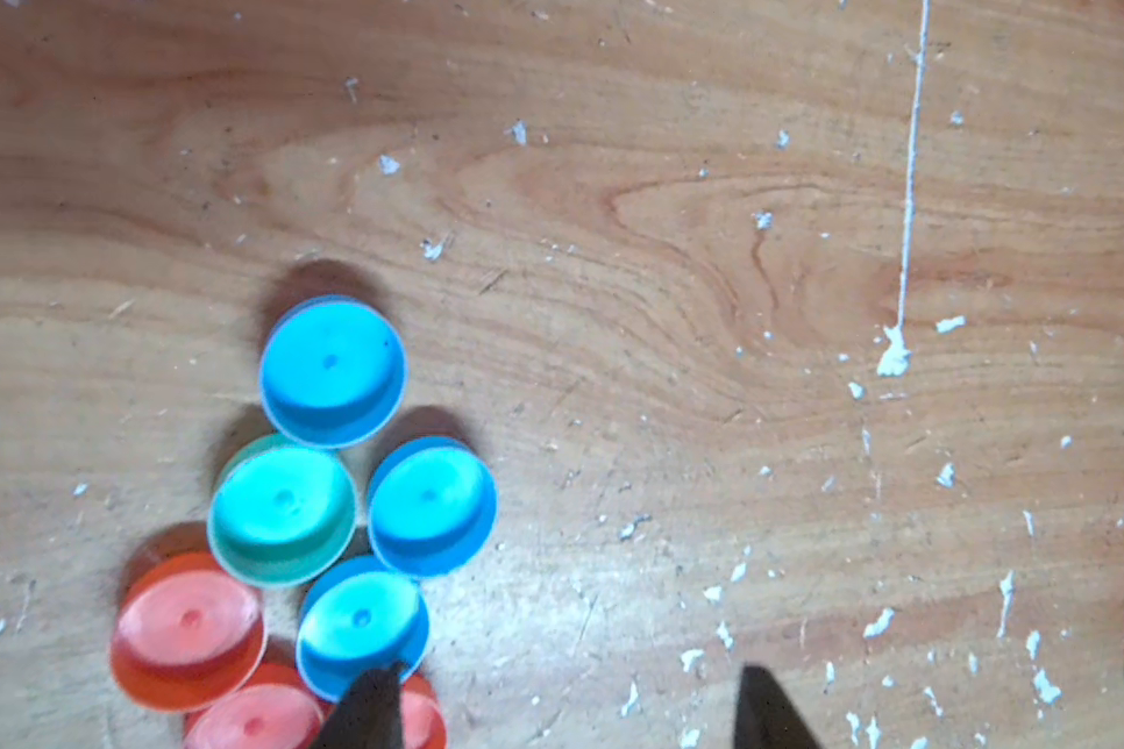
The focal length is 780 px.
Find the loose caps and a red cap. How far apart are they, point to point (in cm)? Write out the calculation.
Loose caps: at (281, 508), depth ≈ 15.2 cm
Red cap: at (235, 747), depth ≈ 15.7 cm
Difference across the image ≈ 4.7 cm
Depth difference = 15.7 - 15.2 = 0.5 cm
Straight-line distance = √(difference across the image² + depth difference²) = √(4.7² + 0.5²) = 4.7 cm
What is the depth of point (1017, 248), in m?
0.222
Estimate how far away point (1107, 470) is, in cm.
25.7
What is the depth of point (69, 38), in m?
0.127
